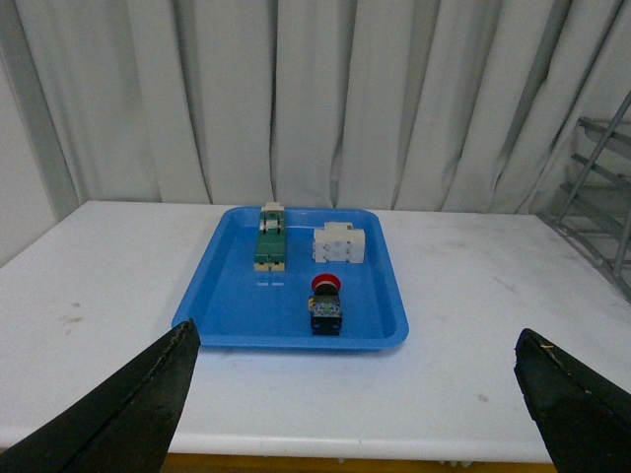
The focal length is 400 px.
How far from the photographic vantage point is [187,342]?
0.093 m

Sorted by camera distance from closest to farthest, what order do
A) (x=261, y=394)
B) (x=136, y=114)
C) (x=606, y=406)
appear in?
(x=606, y=406), (x=261, y=394), (x=136, y=114)

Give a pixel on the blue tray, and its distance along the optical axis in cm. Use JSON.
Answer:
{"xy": [228, 319], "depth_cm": 48.3}

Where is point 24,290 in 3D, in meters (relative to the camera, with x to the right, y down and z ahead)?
(-0.393, 0.064, 0.525)

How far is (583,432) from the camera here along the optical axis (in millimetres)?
77

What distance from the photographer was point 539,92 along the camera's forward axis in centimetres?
62.2

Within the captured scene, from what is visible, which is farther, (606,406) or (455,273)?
(455,273)

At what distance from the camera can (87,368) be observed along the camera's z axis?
1.364 feet

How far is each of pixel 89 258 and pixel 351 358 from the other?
1.399 ft

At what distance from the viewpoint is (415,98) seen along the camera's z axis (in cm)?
63.5

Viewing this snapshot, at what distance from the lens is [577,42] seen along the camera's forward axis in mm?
574

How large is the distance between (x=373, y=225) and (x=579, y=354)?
32.7cm

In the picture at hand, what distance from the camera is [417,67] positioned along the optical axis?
1.994 feet

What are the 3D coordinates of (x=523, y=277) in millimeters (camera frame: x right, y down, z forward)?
(309, 52, 582)

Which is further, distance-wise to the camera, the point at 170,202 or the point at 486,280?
the point at 170,202

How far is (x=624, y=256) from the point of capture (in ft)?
1.844

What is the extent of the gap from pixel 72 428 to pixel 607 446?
9.4 cm

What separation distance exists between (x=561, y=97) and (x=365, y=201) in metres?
0.356
